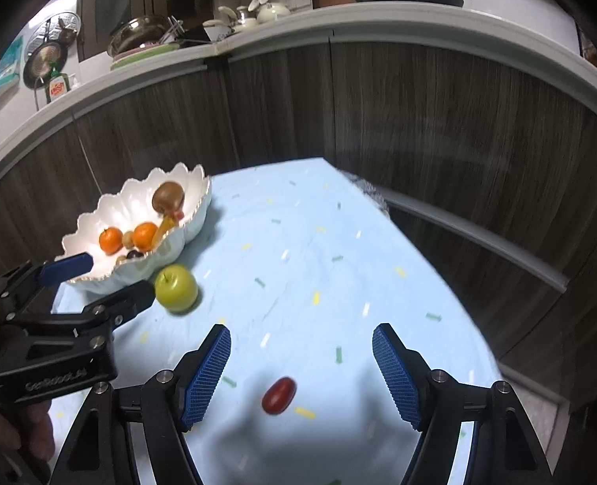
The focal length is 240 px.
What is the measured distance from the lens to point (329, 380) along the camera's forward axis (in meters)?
0.167

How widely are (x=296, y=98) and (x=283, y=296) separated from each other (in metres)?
0.460

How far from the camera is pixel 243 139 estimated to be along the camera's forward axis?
0.695m

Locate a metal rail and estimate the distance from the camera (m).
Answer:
[475, 235], 0.381 m

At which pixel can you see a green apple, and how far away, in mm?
(176, 287), 215 mm

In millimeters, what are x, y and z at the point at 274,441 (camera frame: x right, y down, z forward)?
(-18, 142, 131)

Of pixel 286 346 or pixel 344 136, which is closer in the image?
pixel 286 346

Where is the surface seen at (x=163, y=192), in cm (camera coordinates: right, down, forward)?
(-22.3, -8.6, 35.4)

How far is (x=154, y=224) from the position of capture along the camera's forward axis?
309mm

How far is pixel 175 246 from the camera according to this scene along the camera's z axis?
0.254 metres

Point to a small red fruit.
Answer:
[279,395]

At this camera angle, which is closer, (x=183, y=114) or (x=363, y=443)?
(x=363, y=443)

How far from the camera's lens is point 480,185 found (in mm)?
327

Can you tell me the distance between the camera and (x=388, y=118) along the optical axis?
385 mm

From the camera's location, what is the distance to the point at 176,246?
258mm

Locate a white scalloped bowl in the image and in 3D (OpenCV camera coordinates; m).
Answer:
(112, 206), at (-0.356, -0.078, 0.365)

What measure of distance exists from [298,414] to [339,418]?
3.0cm

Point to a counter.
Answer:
(258,34)

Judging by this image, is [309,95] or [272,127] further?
[272,127]

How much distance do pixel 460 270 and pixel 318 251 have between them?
1.198 ft

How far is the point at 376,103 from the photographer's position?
38.0cm

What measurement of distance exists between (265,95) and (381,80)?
308 millimetres
